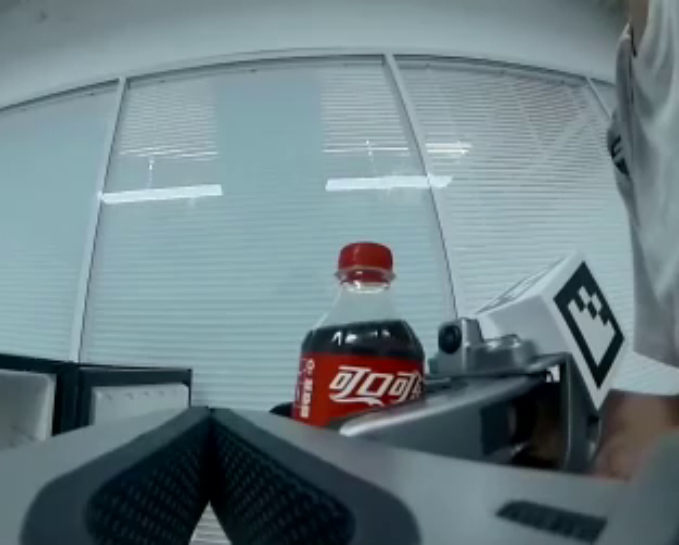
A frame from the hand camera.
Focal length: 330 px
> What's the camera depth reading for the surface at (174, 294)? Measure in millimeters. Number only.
821
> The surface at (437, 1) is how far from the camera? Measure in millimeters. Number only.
1420
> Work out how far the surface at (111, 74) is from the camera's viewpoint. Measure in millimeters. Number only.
979
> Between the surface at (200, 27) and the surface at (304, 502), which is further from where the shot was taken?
surface at (200, 27)
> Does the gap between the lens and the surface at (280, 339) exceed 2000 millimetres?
no
